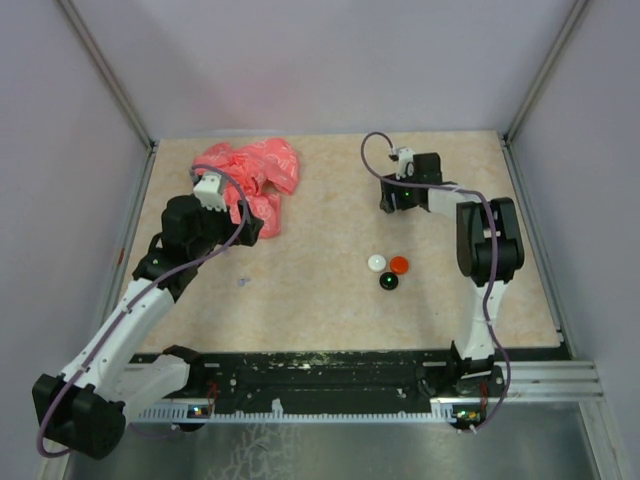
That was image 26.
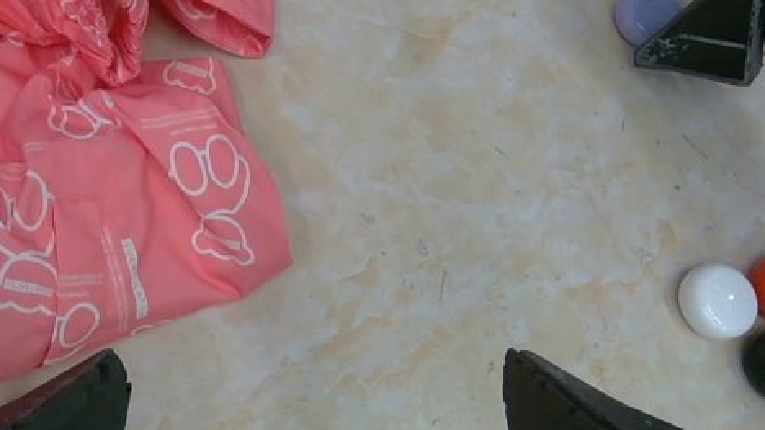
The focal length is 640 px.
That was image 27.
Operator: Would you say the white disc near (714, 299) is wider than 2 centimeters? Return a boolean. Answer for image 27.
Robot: true
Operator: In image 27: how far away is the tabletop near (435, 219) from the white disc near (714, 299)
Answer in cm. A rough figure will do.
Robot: approx. 18 centimeters
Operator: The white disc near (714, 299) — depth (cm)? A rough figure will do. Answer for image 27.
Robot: approx. 39 centimeters
